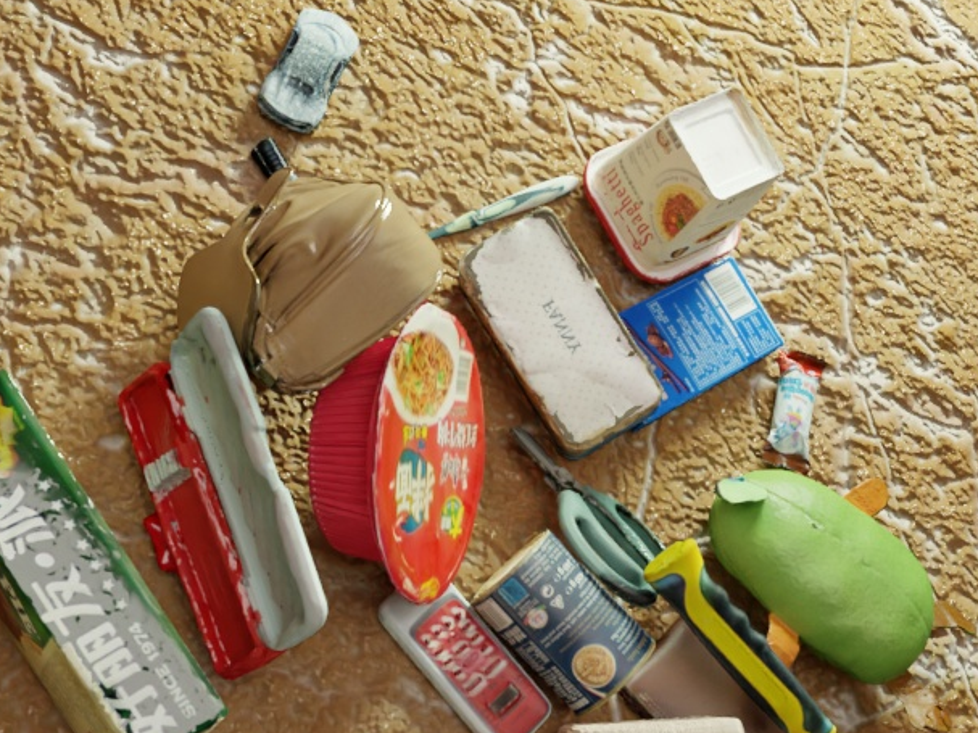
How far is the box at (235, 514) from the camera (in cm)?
89.6
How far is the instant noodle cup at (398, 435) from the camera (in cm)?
96.0
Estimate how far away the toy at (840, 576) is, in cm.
111.4
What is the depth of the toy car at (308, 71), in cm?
107.5
